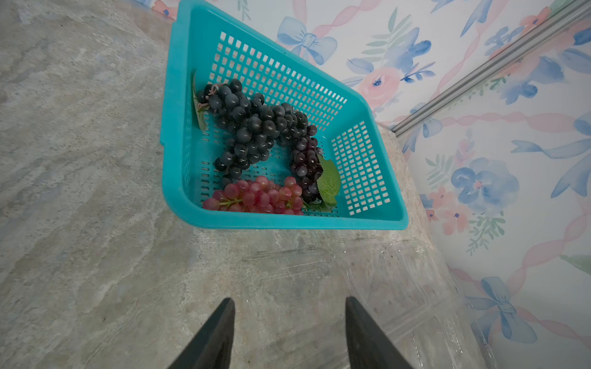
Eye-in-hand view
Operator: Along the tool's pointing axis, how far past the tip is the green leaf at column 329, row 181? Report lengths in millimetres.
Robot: 227 millimetres.
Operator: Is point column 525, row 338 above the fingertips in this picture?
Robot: No.
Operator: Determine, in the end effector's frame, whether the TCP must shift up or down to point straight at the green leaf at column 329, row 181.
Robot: Down.
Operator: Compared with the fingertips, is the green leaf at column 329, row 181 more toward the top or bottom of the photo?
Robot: Top.
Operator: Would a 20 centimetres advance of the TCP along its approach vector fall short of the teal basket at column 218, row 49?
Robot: Yes.
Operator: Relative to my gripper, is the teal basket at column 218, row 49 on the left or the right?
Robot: Left.
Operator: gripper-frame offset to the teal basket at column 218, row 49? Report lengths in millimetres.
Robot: Left: 99 millimetres, up: 119 millimetres and forward: 270 millimetres.
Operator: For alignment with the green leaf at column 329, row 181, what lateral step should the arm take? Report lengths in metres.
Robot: Right: 0.059 metres.
